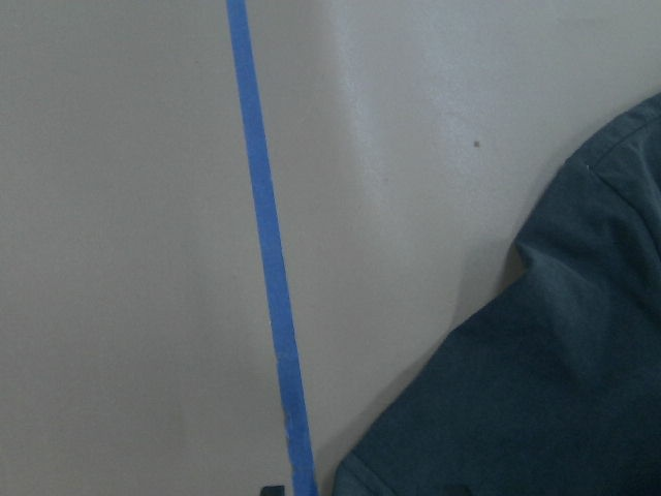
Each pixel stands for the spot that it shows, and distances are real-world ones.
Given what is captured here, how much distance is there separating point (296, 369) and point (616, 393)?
0.506 ft

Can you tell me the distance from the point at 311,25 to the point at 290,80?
38 mm

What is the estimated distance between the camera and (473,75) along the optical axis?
27.8 cm

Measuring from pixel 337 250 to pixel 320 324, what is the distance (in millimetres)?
37

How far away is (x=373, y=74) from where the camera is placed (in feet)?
0.865

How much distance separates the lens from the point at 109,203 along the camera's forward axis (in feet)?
0.710

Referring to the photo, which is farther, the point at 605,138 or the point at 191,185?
the point at 605,138

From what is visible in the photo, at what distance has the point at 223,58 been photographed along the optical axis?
0.248m

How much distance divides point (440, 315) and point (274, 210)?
0.095 meters

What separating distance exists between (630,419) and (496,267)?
0.310 ft

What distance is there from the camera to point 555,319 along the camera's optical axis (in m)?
0.228

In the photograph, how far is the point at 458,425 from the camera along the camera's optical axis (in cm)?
21.6

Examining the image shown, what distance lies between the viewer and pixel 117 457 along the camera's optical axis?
0.189m

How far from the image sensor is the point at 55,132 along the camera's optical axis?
22.0 centimetres

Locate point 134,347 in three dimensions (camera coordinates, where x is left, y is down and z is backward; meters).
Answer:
(0.082, 0.041, -0.201)

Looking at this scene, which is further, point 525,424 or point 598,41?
point 598,41

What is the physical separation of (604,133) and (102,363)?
0.936ft

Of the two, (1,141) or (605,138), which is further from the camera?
(605,138)

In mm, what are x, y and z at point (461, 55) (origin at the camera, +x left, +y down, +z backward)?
(-76, -114, -280)

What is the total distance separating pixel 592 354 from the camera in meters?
0.234

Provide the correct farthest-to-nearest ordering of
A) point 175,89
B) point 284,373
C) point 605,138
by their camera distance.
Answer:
point 605,138 → point 175,89 → point 284,373

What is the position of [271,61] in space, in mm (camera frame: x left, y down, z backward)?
(32, -100, -253)

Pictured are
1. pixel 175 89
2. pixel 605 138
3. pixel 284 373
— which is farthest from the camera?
pixel 605 138
